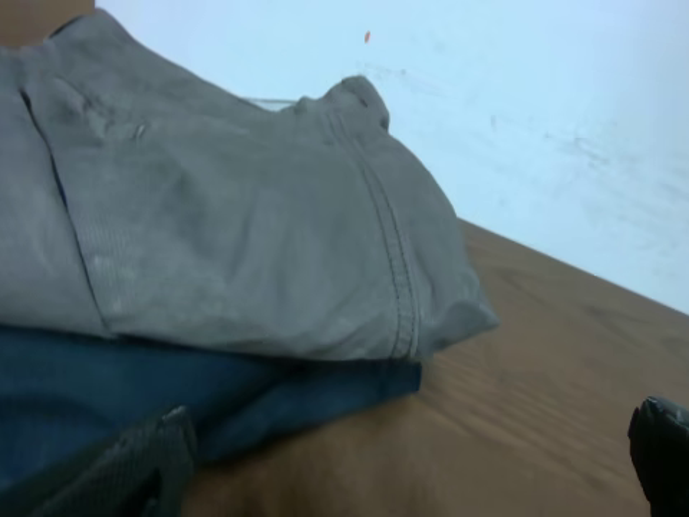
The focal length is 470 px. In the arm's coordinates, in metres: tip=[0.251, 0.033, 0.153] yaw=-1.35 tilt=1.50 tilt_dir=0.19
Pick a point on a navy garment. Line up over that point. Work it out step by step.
Navy garment: at (122, 395)
Where the gripper would land: below the image
Gap right in the image ≈ -0.076 m
Gap up in the image ≈ 0.046 m
Image right, in the arm's axes = (cos(yaw), sin(yaw)) = (cos(-1.35), sin(-1.35)) = (0.219, -0.976)
Image up, in the arm's axes = (-sin(yaw), cos(yaw)) = (0.976, 0.219)
Move = gap right · image right + gap up · image up = -0.076 · (0.219, -0.976) + 0.046 · (0.976, 0.219) = (0.028, 0.084) m
Goal = tip + move = (0.251, 0.033) + (0.028, 0.084) = (0.279, 0.117) m
Length of the move = √(0.028² + 0.084²) = 0.089 m
Lined up to begin with (within 0.02 m)? 0.089 ≥ 0.02, so no
